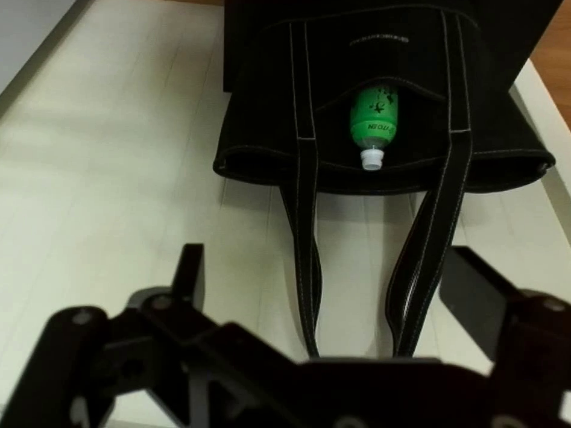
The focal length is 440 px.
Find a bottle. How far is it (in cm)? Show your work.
Location: (375, 106)
Opposite edges: (374, 85), (374, 170)
Span in the image = 170 - 85 = 85 px
True span ≈ 11.7 cm
Depth = focal length · true span / span in the image = 440 · 11.7 / 85 = 60.6 cm
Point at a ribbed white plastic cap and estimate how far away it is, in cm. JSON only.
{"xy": [372, 155], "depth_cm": 60.5}
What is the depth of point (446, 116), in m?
0.593
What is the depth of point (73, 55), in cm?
106.5
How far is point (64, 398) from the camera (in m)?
0.083
